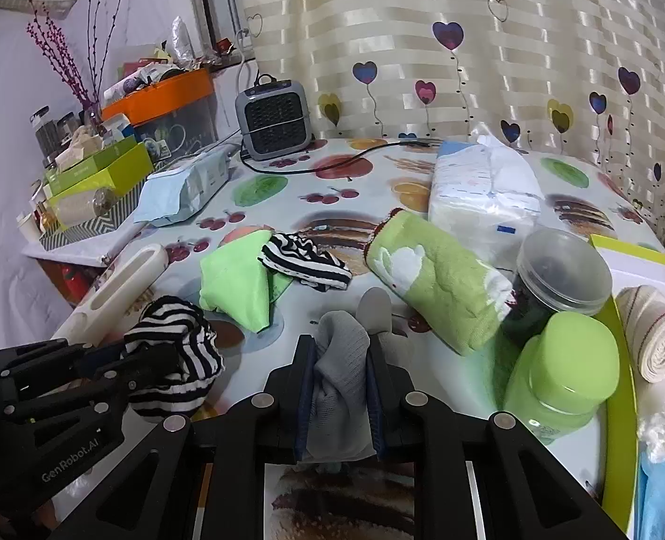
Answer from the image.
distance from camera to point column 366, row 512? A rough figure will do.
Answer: That's 11 cm.
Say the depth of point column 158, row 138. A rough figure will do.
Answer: It's 55 cm away.
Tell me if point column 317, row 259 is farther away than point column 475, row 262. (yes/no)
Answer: yes
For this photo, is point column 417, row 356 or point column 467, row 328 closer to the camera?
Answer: That's point column 467, row 328.
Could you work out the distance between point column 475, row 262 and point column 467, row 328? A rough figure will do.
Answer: Approximately 4 cm.
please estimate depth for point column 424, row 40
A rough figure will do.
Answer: It's roughly 41 cm from the lens.
